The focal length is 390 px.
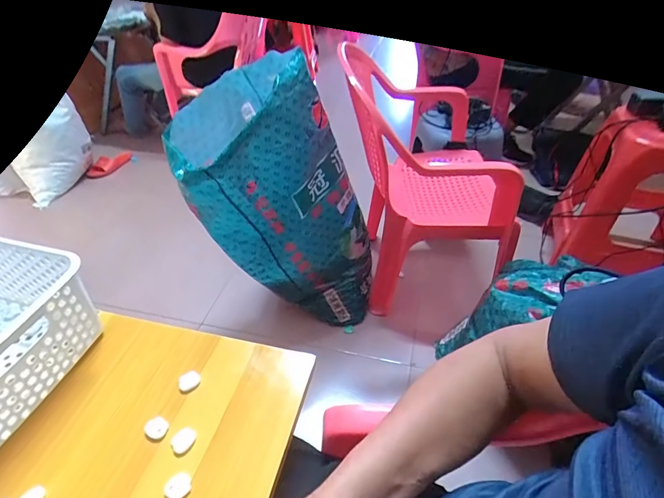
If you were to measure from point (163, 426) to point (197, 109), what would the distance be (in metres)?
0.682

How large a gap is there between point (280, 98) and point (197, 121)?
0.757 ft

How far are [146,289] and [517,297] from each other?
103.2 centimetres

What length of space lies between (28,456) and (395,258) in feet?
3.049

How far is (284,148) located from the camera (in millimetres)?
802

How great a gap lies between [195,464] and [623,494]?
0.341 metres

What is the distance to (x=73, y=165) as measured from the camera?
1.677 m

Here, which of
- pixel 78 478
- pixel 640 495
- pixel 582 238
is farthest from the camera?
pixel 582 238

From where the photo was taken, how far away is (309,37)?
7.748ft

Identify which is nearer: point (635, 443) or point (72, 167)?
point (635, 443)

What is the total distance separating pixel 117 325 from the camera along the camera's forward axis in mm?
504

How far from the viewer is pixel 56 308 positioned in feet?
1.356

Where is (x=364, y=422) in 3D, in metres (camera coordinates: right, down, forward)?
(0.034, 0.181, 0.411)

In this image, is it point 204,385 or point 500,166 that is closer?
point 204,385

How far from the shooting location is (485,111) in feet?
4.860

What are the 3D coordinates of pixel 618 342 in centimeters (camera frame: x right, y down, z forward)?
(18.0, 5.8, 24.8)

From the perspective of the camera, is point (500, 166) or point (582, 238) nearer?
point (500, 166)

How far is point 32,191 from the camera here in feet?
5.260

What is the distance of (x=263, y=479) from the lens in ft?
1.219

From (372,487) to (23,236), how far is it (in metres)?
1.856

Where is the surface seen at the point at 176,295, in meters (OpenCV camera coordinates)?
(-0.478, 0.143, 1.212)

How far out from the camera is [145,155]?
1832 millimetres

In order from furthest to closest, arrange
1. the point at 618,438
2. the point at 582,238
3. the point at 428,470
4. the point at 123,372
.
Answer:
the point at 582,238
the point at 123,372
the point at 428,470
the point at 618,438
